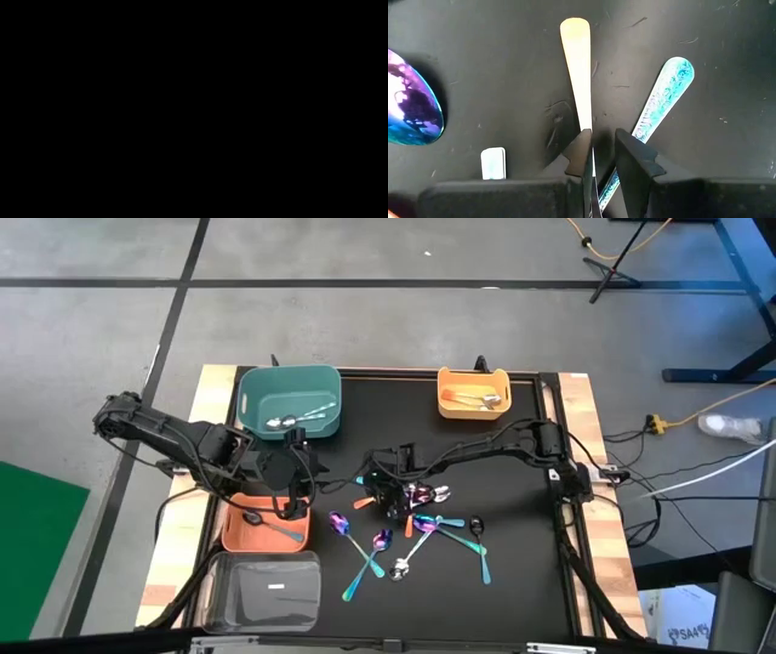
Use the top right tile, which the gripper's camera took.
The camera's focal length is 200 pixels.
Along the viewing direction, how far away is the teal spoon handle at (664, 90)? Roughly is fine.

12 cm

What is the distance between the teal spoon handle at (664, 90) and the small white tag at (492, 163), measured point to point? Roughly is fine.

11 cm

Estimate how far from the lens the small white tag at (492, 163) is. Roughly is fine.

11 cm

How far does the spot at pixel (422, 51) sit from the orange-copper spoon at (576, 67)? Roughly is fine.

9 cm

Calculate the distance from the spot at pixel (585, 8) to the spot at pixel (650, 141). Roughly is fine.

9 cm

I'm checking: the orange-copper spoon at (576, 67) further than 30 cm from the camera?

no

